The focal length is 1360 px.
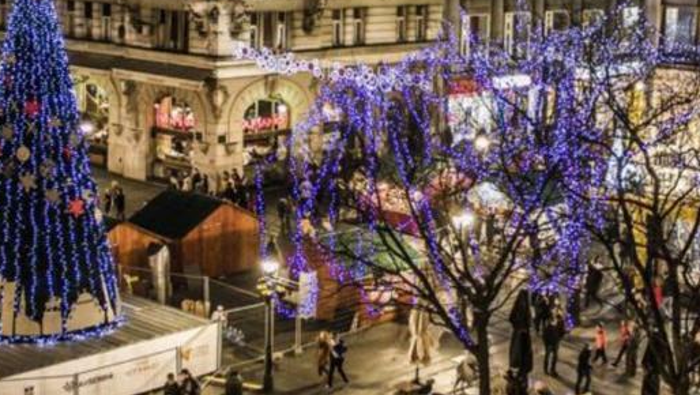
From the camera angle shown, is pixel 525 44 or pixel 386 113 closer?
pixel 386 113

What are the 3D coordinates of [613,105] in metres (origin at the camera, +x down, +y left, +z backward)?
(-2.00, -5.73, -29.49)

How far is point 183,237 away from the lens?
41.5m

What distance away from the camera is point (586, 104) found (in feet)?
125

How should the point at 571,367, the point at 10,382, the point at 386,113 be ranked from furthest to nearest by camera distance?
the point at 386,113 > the point at 571,367 > the point at 10,382

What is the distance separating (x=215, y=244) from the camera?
42.4 meters

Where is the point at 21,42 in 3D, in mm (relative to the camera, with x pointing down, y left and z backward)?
(-3667, 7804, -32460)

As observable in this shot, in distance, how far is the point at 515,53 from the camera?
64201mm

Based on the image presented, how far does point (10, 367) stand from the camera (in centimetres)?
3028

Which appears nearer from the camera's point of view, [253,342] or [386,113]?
[253,342]

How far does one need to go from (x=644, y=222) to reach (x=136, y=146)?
33.9m

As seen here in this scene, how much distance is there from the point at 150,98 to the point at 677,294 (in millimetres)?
37872

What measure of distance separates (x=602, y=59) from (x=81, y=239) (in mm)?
18619

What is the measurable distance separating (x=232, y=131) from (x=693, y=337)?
3319cm

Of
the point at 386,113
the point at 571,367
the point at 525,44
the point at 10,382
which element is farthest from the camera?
the point at 525,44

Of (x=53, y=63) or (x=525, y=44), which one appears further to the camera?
(x=525, y=44)

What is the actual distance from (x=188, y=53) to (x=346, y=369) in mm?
23677

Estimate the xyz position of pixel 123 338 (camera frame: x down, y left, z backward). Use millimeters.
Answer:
(3384, 5437, -32689)

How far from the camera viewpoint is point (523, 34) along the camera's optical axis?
6676 centimetres

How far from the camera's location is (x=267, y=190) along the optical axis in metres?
57.5

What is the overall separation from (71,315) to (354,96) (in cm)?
2569

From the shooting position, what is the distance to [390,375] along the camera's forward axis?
116 ft

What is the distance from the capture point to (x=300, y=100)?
5875 centimetres
